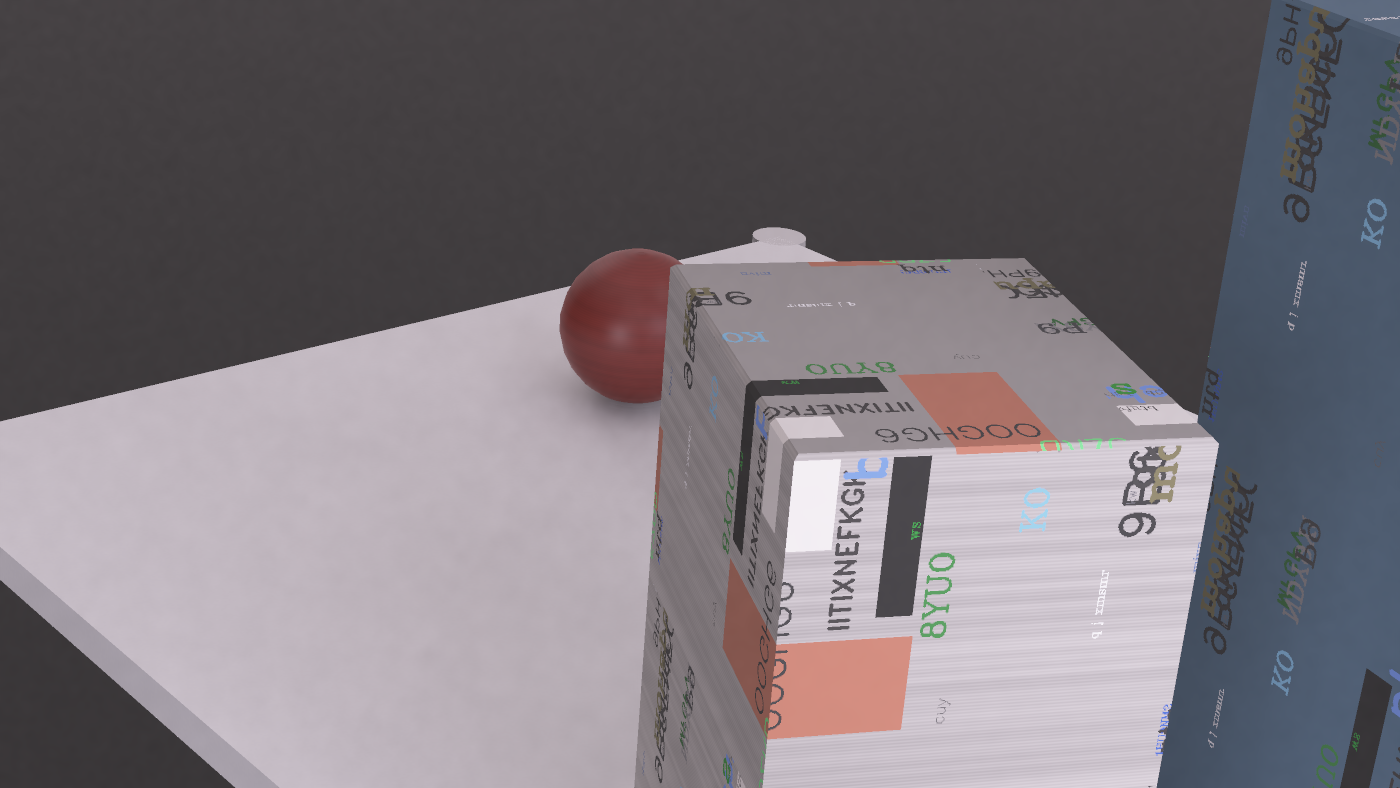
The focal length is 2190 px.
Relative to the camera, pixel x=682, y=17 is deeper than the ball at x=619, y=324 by 289 centimetres.
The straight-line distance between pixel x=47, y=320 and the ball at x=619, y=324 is 169 centimetres.
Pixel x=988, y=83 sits 323 centimetres from the camera.
